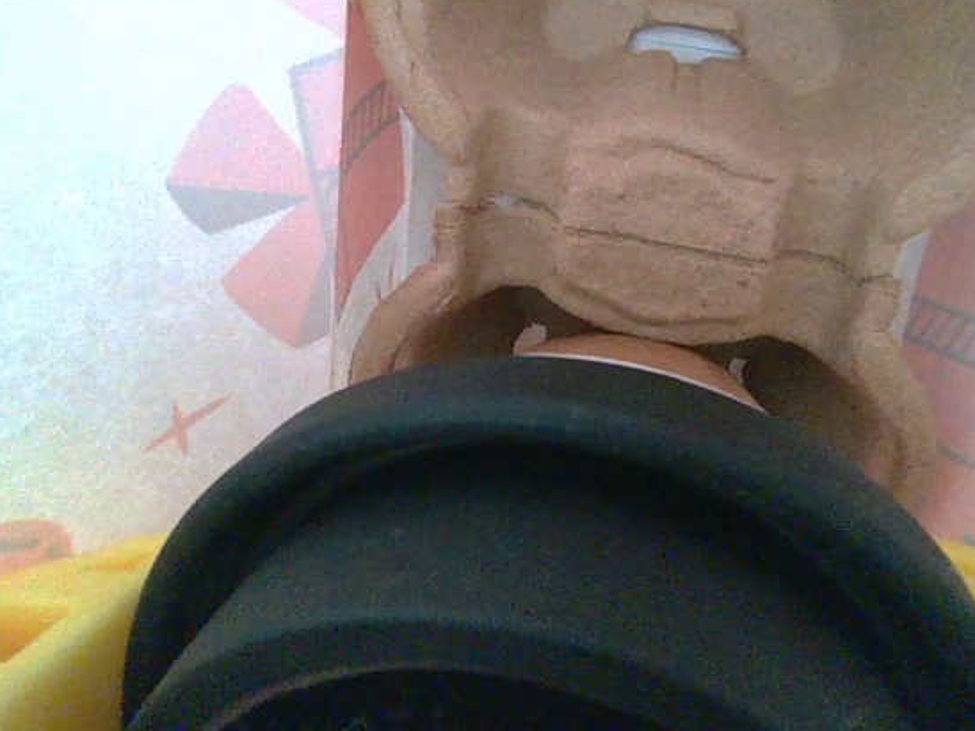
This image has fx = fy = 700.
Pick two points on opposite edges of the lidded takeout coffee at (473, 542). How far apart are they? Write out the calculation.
True span ≈ 7.5 cm
Endpoints: (166, 542), (934, 542)
Span in pixels = 934 - 166 = 768 px
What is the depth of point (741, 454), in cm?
6.0
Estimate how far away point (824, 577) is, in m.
0.061
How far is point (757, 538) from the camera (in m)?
0.061
